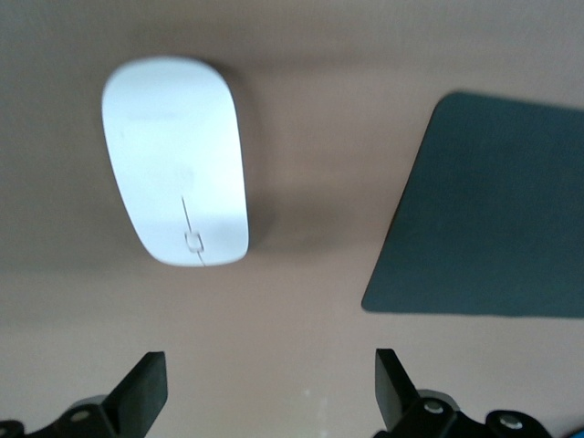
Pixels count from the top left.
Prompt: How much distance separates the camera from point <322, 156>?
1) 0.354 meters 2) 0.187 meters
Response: 2)

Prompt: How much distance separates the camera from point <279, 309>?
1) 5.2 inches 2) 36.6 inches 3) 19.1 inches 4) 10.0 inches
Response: 4)

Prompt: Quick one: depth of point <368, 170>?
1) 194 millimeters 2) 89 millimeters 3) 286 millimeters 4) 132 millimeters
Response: 1)

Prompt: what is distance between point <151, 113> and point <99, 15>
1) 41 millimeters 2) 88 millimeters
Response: 1)

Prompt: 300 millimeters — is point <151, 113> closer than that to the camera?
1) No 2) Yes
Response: 2)

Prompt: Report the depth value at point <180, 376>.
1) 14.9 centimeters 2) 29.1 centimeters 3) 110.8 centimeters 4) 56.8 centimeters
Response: 2)

